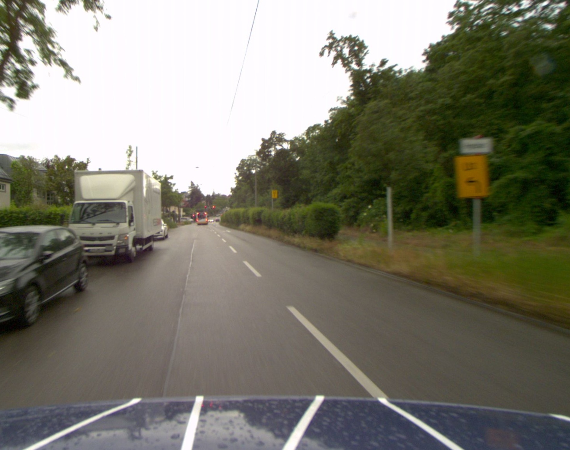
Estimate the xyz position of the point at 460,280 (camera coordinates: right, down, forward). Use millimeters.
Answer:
(3225, 1063, 7977)

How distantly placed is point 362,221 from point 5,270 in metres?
21.6

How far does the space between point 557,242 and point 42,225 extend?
23026 millimetres

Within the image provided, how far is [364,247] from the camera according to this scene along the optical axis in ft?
45.5

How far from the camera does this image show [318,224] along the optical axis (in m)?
15.7

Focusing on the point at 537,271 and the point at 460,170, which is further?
the point at 460,170

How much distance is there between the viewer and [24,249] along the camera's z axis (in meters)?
6.38

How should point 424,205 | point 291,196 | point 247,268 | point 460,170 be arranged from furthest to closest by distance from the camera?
point 291,196 → point 424,205 → point 247,268 → point 460,170

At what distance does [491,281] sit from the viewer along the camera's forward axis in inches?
293

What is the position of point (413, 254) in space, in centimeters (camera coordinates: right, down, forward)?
(308, 75, 1018)

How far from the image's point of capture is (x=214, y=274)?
981 cm

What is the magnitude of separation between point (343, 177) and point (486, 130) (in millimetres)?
13123

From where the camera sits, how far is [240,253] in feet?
50.1

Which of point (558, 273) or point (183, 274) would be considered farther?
point (183, 274)

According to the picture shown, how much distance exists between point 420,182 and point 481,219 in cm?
617

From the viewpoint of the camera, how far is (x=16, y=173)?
93.2 feet

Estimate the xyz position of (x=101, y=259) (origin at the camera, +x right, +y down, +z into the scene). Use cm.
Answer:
(-616, 118, 1086)

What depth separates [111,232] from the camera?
1033cm

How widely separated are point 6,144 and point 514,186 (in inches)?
684

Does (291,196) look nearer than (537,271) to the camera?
No

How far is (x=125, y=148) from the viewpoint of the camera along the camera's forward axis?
28.1 meters

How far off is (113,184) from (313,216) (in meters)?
8.53

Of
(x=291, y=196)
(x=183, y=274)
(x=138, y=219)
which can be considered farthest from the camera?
(x=291, y=196)
